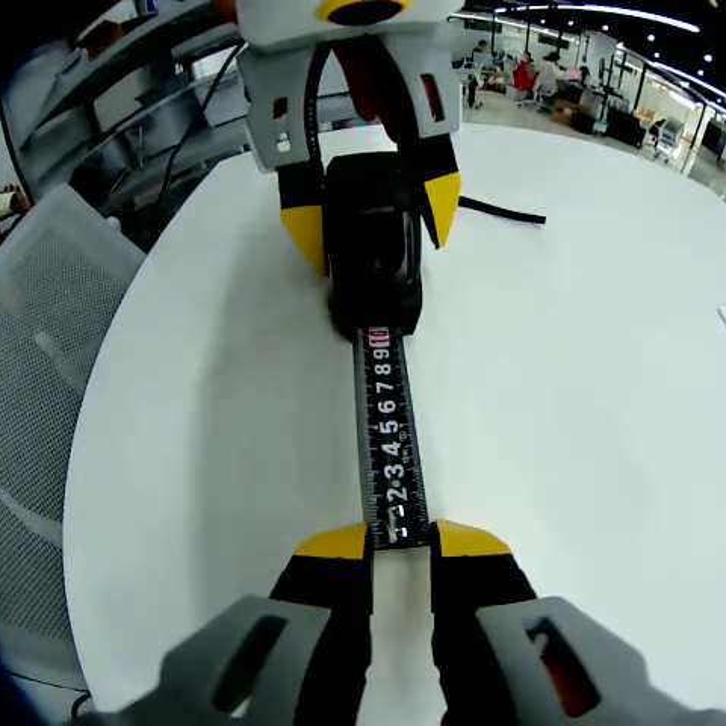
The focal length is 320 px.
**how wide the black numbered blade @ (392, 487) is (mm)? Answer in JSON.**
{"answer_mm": 24}

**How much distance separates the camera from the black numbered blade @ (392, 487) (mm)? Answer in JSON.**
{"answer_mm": 120}

